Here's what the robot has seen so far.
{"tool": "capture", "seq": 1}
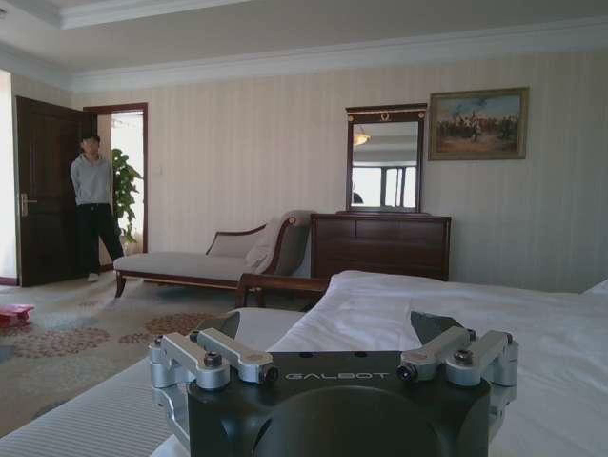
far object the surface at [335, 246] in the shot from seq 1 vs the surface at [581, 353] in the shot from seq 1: the surface at [335, 246] in the shot from seq 1
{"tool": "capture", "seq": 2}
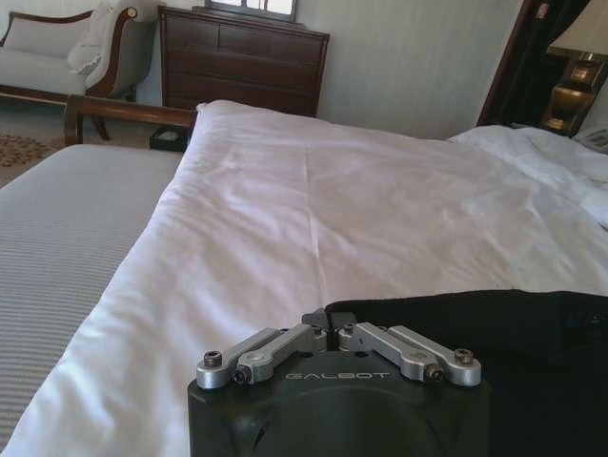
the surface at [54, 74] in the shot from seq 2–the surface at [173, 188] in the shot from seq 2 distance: 2.3 m
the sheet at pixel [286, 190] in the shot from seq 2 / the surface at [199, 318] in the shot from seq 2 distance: 0.4 m
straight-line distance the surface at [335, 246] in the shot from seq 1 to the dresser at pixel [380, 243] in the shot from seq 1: 0.4 m
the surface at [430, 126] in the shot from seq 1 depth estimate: 3.4 m
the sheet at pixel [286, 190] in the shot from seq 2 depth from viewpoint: 0.8 m
